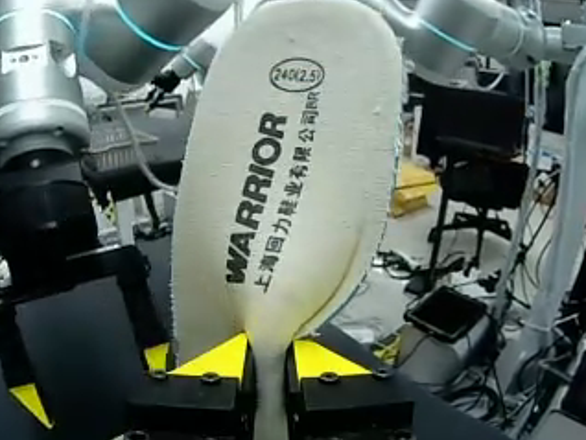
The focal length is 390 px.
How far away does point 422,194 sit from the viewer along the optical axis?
286.5 centimetres

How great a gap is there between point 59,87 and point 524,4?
0.989 meters

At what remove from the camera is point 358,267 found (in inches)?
4.04

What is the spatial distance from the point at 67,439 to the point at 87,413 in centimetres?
4.3

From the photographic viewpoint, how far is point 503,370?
107.1cm

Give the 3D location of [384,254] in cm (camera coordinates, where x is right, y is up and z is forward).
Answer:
(52.9, -20.5, 221.8)

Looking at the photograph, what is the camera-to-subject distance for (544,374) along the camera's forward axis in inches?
37.91

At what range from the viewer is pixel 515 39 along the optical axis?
64.0 cm

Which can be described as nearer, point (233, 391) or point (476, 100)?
point (233, 391)

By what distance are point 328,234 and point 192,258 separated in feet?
0.140

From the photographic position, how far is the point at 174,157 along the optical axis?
136.0 centimetres

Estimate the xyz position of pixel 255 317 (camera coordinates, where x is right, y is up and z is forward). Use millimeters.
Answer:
(-10, -27, 106)

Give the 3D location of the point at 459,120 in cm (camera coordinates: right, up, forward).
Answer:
(73.3, 42.4, 155.6)

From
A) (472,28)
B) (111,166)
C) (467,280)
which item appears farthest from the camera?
(467,280)

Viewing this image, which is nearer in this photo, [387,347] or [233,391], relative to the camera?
[233,391]

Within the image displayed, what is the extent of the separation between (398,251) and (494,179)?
70.6cm

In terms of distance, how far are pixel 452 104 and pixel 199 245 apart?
66.95 inches

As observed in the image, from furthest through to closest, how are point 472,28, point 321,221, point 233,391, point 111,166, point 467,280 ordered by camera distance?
1. point 467,280
2. point 111,166
3. point 472,28
4. point 321,221
5. point 233,391

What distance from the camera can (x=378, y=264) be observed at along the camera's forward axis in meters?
2.168

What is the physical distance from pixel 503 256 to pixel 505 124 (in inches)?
42.18

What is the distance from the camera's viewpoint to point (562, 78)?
132.7 cm

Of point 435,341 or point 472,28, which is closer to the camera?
point 472,28

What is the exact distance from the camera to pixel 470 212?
243.1cm
